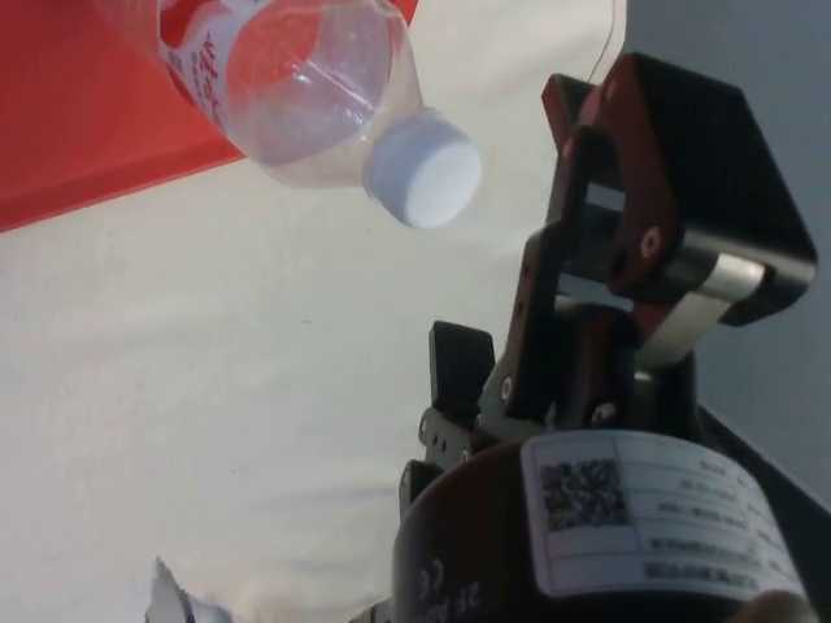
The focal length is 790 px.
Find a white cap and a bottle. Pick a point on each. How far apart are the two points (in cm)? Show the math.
White cap: at (425, 165), depth ~ 22.4 cm
Bottle: at (307, 83), depth ~ 23.8 cm
Offset in the image plane ~ 4.5 cm
Depth offset = 23.8 - 22.4 = 1.4 cm
Total distance = sqrt(offset in the image plane**2 + depth offset**2) = sqrt(4.5**2 + 1.4**2) = 4.7 cm
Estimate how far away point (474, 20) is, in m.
0.52
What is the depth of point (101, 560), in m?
0.64
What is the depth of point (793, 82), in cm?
94.5
